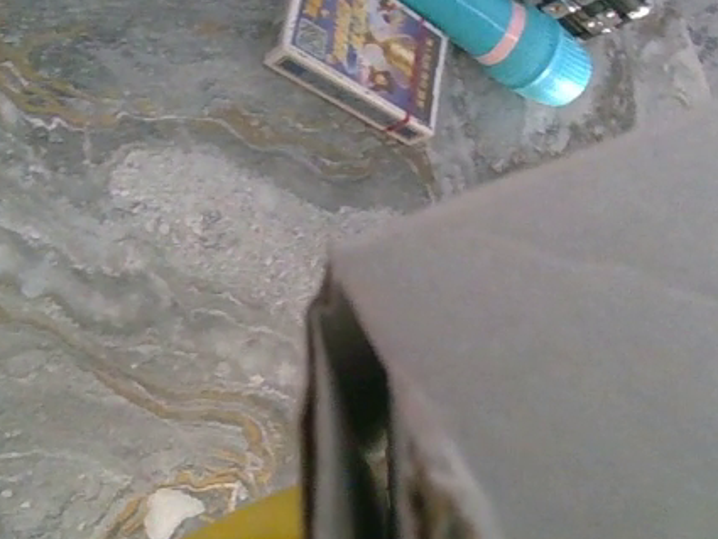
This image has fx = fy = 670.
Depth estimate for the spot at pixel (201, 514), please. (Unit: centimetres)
24 centimetres.

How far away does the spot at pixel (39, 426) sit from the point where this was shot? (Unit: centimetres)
22 centimetres.

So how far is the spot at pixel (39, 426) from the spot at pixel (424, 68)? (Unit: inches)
9 inches.

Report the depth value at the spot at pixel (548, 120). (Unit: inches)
16 inches.

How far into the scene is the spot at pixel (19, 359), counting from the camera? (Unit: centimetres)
21 centimetres.

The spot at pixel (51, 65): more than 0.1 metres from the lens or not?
Yes.

